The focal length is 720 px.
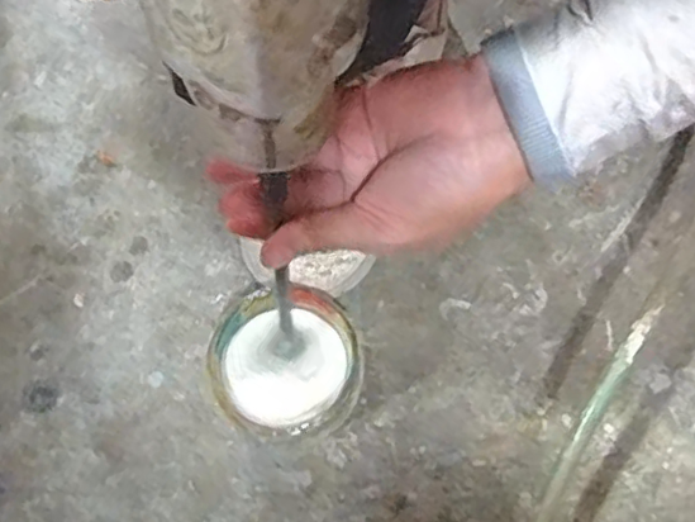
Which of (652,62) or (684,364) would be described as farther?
(684,364)

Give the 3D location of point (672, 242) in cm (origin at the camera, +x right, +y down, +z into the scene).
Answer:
(20.0, -1.1, 44.4)

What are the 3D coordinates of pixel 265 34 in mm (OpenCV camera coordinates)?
(-21, -57, 181)

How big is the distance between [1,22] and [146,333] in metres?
0.262

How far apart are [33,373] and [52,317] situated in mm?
35

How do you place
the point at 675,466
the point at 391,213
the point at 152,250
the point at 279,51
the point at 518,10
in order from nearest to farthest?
the point at 279,51, the point at 391,213, the point at 675,466, the point at 152,250, the point at 518,10

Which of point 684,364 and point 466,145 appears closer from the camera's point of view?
point 466,145

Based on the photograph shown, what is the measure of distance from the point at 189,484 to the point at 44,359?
11.8 centimetres

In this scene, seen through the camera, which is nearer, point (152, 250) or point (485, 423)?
point (485, 423)

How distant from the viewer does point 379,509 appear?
40.1cm

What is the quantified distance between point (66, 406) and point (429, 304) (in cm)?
22.4

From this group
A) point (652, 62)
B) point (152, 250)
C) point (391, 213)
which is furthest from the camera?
point (152, 250)

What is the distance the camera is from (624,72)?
0.244 metres

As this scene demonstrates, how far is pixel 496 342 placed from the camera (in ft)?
1.412

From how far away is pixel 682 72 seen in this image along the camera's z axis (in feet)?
0.780

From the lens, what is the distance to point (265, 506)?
404 millimetres

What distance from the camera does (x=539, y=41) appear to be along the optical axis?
254mm

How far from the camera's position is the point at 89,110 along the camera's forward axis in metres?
0.493

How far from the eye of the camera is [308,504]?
40.3 cm

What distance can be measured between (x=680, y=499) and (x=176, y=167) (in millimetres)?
362

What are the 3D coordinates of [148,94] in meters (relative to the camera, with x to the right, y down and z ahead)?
(-0.136, -0.114, 0.493)

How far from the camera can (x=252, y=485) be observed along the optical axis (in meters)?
0.409

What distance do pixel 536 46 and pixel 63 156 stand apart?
343 millimetres
